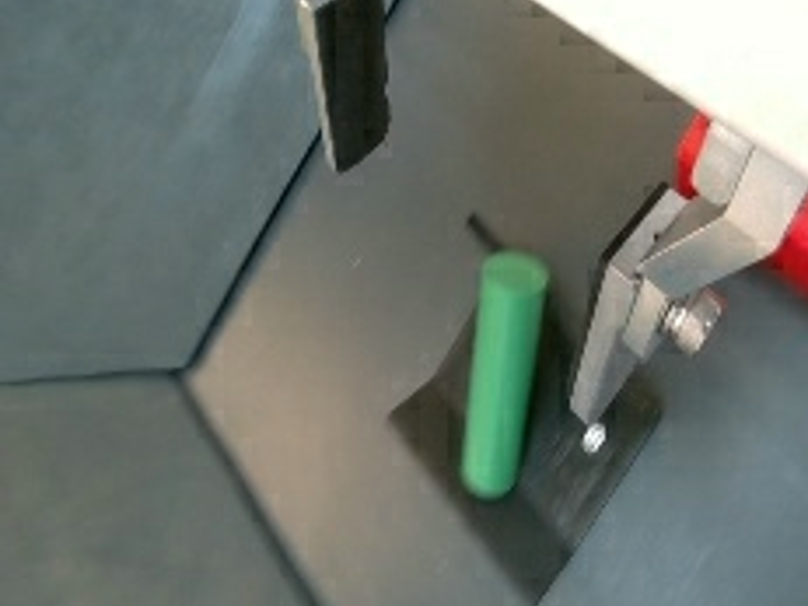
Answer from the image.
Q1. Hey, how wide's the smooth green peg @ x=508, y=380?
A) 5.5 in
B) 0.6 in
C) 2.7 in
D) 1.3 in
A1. D) 1.3 in

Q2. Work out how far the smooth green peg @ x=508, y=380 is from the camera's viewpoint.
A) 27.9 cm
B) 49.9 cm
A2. A) 27.9 cm

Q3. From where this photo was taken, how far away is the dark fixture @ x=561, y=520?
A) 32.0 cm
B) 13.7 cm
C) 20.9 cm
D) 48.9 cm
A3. A) 32.0 cm

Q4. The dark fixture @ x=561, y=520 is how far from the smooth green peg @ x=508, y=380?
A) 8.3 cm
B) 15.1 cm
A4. A) 8.3 cm

